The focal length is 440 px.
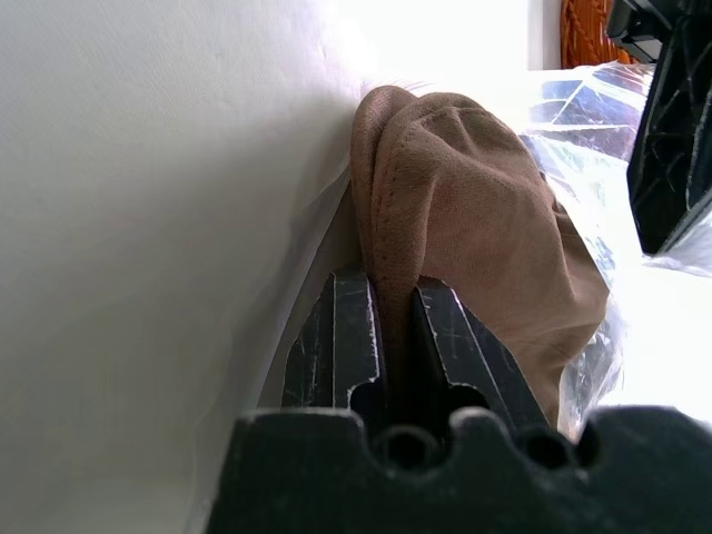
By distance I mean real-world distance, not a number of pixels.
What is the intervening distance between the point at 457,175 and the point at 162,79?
0.062 meters

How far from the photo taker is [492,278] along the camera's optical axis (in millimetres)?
121

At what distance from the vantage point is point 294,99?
0.319 ft

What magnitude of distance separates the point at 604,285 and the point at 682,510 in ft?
0.445

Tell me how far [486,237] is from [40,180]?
9.4cm

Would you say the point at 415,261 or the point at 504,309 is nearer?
the point at 415,261

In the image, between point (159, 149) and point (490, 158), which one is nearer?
point (159, 149)

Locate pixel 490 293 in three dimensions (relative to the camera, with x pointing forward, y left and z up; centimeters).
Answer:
(12.4, -4.0, -0.8)

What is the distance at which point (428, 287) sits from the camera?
87 mm

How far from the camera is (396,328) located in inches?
3.43

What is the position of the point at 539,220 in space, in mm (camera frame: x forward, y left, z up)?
(124, -54, 13)

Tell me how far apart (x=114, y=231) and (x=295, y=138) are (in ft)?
0.142

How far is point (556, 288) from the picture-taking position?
0.456 ft

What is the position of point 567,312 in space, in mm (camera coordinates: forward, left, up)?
(146, -73, -15)

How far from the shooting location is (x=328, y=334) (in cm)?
7.3

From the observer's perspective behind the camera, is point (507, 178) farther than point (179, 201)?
Yes

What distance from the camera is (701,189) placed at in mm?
126

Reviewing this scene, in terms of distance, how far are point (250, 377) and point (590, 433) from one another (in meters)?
0.061

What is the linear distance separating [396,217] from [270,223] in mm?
26

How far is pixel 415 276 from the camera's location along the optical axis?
0.292ft

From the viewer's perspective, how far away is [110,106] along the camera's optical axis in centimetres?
7.0
